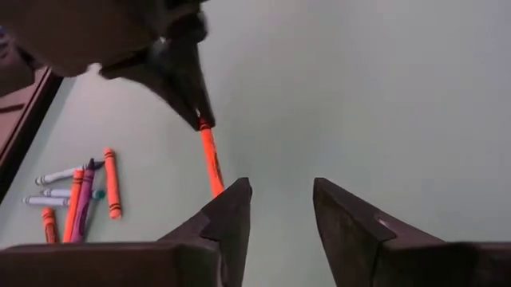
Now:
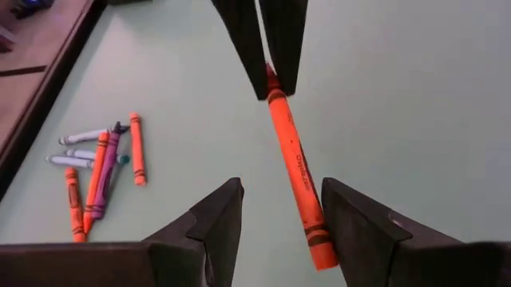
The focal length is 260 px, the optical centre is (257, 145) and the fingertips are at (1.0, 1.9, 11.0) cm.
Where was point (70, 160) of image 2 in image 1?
[47, 200]
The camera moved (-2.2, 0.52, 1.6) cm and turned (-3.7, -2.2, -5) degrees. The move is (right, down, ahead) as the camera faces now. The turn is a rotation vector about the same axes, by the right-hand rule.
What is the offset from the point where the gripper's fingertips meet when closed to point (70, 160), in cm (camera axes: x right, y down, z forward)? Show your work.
In image 1: (47, 200)
Lens distortion: small
Without the rotation = (47, 200) rotated by (3.7, 2.2, 5) degrees = (62, 164)
Disparity in x = 62 - 70 = -8 px, too small to triangulate
Depth by eye ≈ 26.3 cm
Right of the camera ≈ -19.2 cm
Down from the camera ≈ 1.5 cm
Offset = (right, down, depth) - fingertips = (-19.2, 1.5, 26.3) - (1.0, 1.9, 11.0) = (-20.2, -0.4, 15.3) cm
Would closing now pinch that exact spot? no
